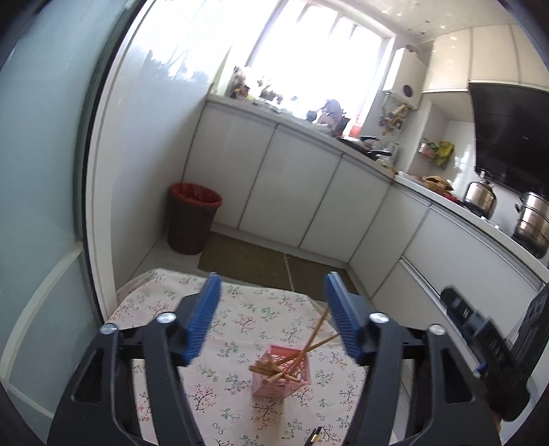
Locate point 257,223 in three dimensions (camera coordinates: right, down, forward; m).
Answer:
(-0.105, -0.003, 1.267)

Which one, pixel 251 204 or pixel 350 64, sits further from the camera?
pixel 350 64

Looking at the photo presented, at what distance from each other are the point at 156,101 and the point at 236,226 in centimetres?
88.8

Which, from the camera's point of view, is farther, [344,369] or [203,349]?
[344,369]

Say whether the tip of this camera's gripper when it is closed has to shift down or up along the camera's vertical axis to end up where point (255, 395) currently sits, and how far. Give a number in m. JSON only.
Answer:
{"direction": "down", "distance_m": 0.292}

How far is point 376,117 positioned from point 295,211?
3.848ft

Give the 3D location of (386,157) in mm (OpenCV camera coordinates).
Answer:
(878, -529, 1442)

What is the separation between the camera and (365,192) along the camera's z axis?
4.009ft

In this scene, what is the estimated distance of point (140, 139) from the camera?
490 millimetres

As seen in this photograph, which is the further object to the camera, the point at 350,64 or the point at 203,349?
the point at 350,64

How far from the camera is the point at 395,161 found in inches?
61.48

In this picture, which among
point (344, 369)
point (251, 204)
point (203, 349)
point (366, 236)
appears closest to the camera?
point (203, 349)

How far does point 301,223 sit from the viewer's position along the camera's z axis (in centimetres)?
128.3

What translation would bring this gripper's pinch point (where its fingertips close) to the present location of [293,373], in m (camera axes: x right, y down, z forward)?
(0.035, 0.237, 0.185)

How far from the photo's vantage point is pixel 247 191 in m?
1.172

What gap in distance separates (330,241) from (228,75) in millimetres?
1250

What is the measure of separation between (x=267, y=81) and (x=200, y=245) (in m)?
1.339

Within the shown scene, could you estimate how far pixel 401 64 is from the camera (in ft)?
3.774

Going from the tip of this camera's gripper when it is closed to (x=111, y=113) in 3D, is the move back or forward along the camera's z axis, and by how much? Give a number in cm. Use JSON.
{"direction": "forward", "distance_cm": 6.0}

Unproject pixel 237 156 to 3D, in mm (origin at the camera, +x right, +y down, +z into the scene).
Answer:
(-200, -363, 1082)

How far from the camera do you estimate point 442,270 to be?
692mm

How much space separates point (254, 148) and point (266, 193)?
26.7 centimetres

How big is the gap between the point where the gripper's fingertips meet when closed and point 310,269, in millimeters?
1249

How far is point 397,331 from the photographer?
6.9 centimetres

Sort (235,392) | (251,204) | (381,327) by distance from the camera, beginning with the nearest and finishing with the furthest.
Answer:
(381,327) < (235,392) < (251,204)

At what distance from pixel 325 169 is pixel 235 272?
74.8 centimetres

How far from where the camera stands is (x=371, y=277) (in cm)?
116.1
